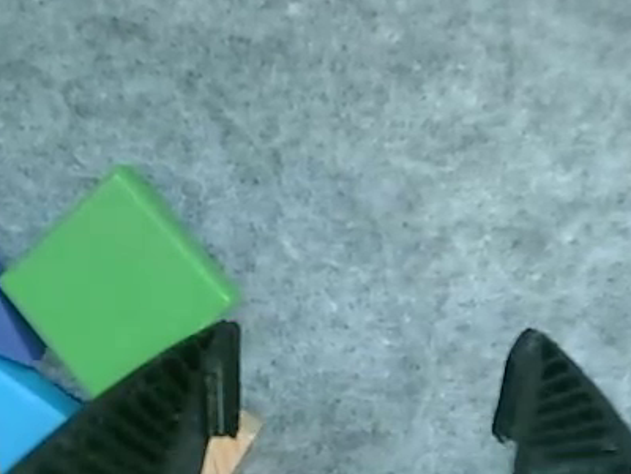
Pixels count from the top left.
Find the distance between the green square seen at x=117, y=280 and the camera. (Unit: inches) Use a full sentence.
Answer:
Measured from the camera, the green square seen at x=117, y=280 is 5.4 in away.
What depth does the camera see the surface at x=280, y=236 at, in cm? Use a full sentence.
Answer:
From the lens, the surface at x=280, y=236 is about 14.5 cm away.
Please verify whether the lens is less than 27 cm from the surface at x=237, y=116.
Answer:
yep
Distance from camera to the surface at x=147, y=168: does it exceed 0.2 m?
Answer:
nope
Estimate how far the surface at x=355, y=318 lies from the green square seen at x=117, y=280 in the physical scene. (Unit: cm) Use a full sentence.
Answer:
The real-world distance between the green square seen at x=117, y=280 and the surface at x=355, y=318 is approximately 4.9 cm.
